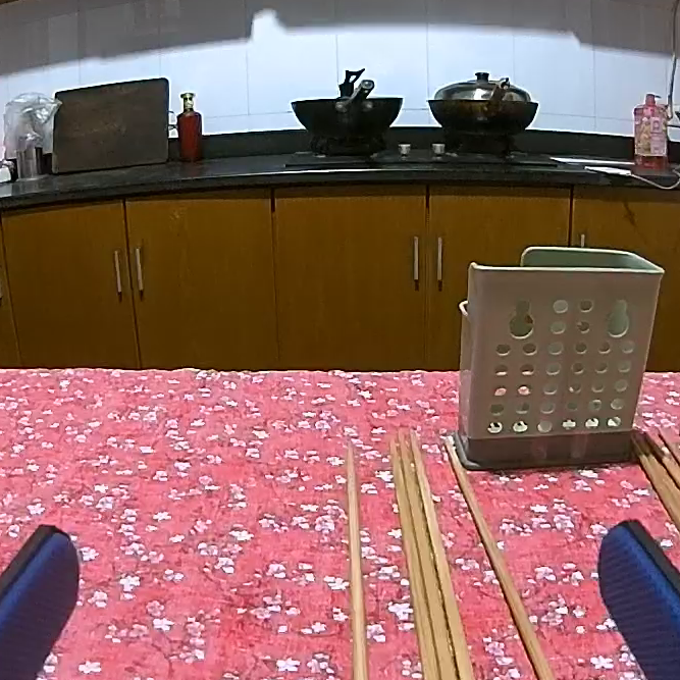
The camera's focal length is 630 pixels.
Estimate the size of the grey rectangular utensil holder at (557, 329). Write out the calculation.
True size ≈ 15.5 cm
Opposite edges: (557, 466), (562, 248)
Apparent size = √((562 − 557)² + (466 − 248)²) = 218 px
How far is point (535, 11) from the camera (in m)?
1.802
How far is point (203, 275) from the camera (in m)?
1.528
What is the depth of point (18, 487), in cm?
38.8
